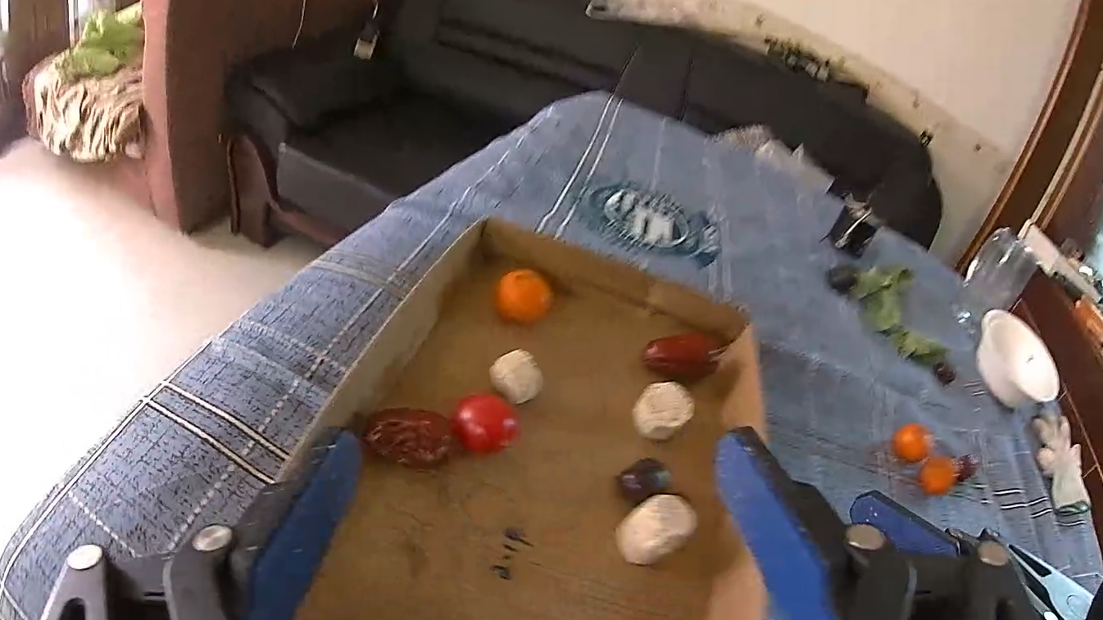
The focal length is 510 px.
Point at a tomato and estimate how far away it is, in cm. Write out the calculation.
Pixel: (487, 422)
Edges: (454, 430), (516, 415)
Apparent size = √((516 − 454)² + (430 − 415)²) = 64 px
Real size ≈ 3.1 cm
Distance from the camera = focal length × real size ÷ apparent size = 510 × 3.1 ÷ 64 = 24.7 cm
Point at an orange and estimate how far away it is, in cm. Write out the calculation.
Pixel: (524, 296)
Edges: (493, 296), (554, 296)
Apparent size = 554 − 493 = 61 px
Real size ≈ 3.8 cm
Distance from the camera = focal length × real size ÷ apparent size = 510 × 3.8 ÷ 61 = 31.8 cm
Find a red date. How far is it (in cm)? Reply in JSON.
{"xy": [680, 355], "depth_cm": 30.9}
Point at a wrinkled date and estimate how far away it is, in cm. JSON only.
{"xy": [406, 436], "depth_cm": 21.7}
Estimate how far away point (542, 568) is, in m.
0.202
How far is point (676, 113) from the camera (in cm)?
128.7
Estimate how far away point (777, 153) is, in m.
0.976
